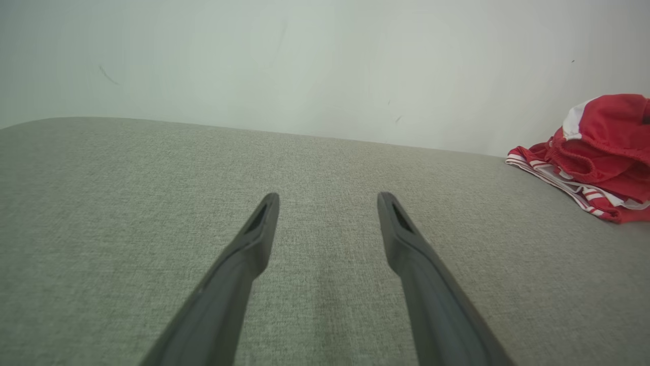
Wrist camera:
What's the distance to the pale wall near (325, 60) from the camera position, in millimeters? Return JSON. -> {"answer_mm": 435}
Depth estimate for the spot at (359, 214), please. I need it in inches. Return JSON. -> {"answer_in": 7.8}
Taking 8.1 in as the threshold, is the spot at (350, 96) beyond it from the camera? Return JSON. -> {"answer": true}
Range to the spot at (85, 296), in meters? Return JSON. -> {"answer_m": 0.116}
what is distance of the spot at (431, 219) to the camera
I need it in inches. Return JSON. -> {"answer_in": 8.2}
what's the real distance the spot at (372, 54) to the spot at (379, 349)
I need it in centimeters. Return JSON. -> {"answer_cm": 44.6}
